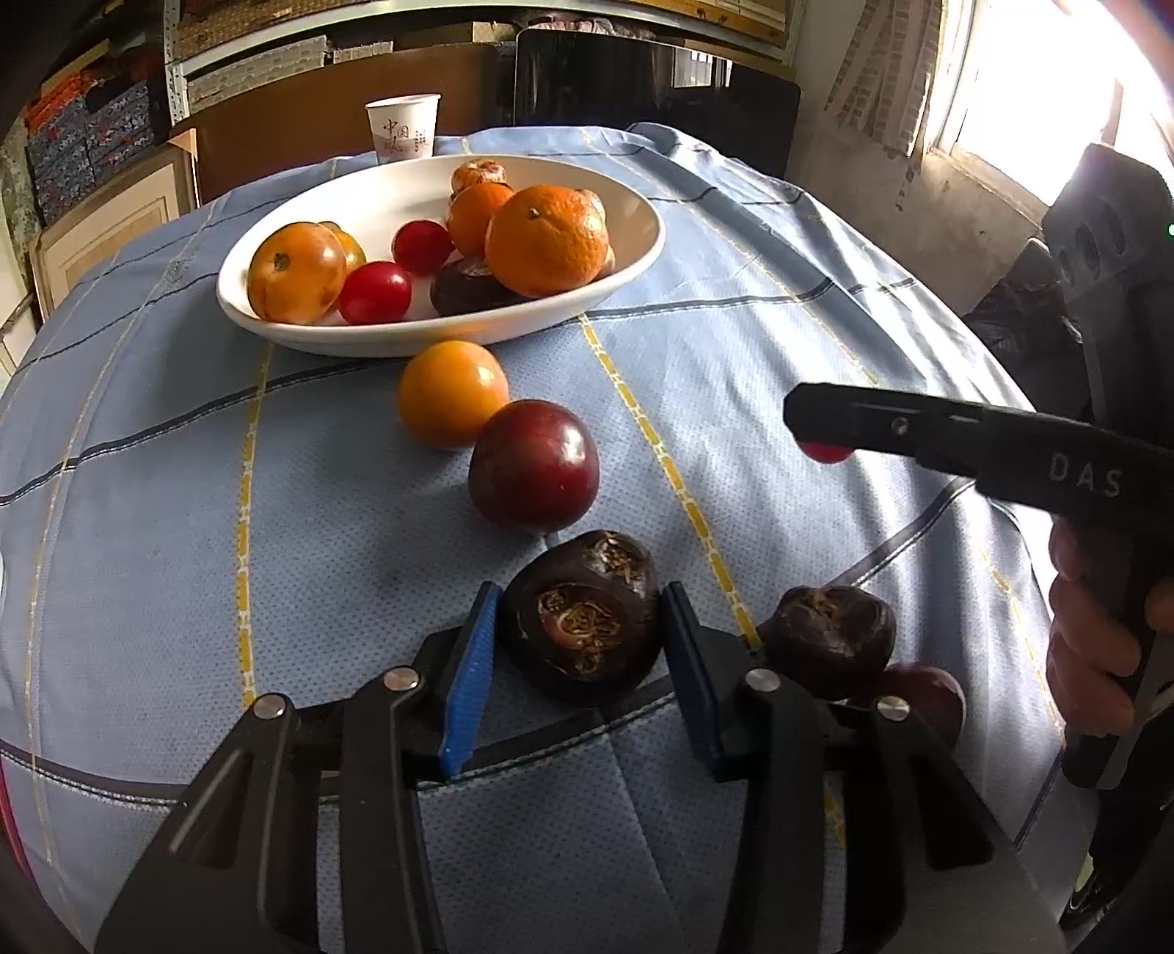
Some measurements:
Q1. Would the white paper cup be in the half of this photo touching the neighbouring image if the neighbour went on the right?
A1. no

Q2. If the two objects were actually the same size, which would look bigger in the image, the white paper cup or the dark brown fruit at (577, 617)?
A2. the dark brown fruit

